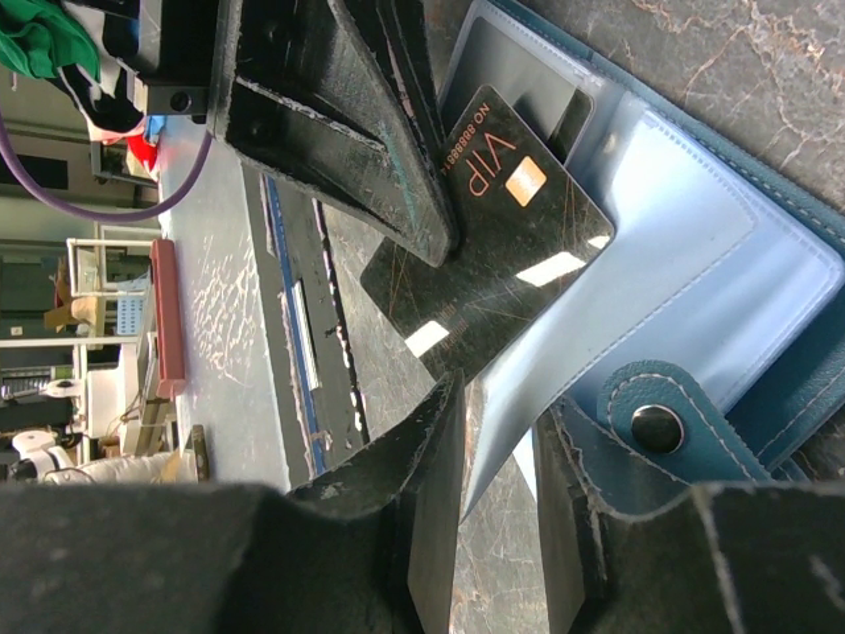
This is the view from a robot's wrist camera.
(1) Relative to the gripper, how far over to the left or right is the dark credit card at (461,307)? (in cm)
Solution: 1.1 cm left
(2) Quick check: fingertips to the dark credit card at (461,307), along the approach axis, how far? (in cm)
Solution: 3.2 cm
